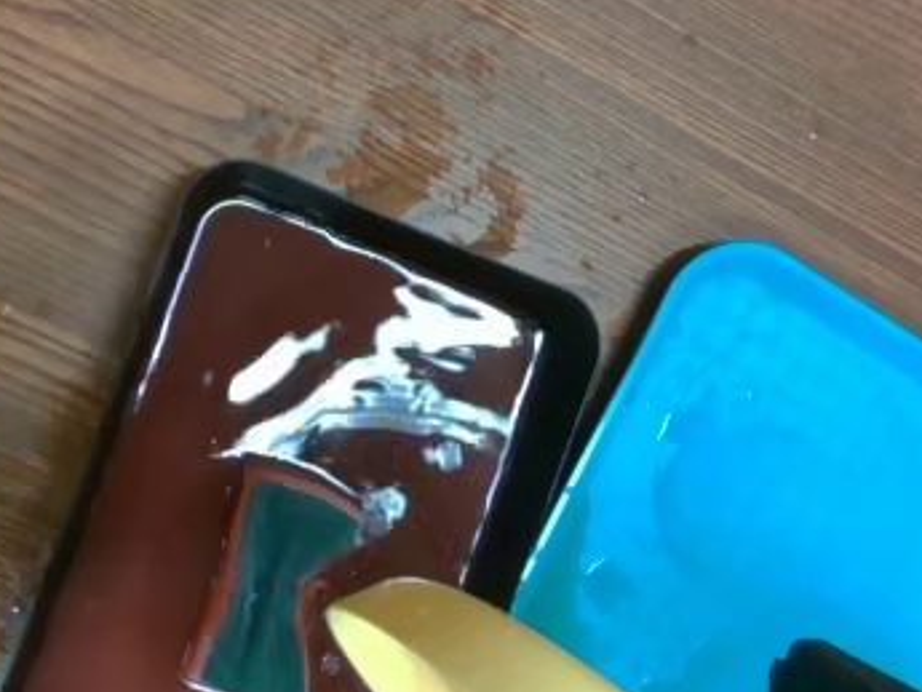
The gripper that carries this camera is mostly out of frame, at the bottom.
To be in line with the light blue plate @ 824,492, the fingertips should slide 24.1 cm to the right.
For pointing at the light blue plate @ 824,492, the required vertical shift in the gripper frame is down.
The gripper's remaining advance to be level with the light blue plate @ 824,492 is 29.9 cm.
